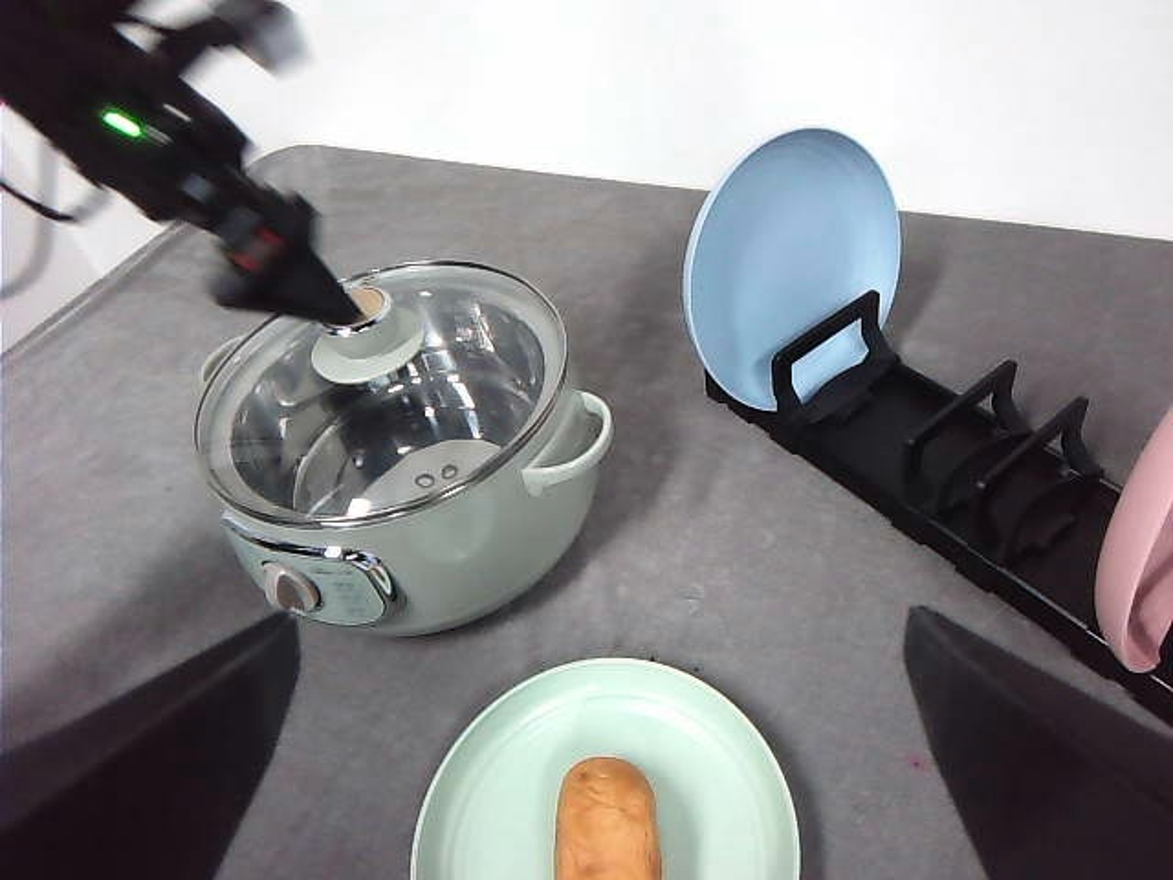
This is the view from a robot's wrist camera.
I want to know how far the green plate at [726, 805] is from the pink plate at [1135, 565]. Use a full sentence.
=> Going straight from the green plate at [726, 805] to the pink plate at [1135, 565] covers 235 mm.
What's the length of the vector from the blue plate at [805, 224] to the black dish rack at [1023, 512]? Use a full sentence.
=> distance from the blue plate at [805, 224] to the black dish rack at [1023, 512] is roughly 250 mm
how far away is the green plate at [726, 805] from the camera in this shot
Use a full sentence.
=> The range from the camera to the green plate at [726, 805] is 448 mm.
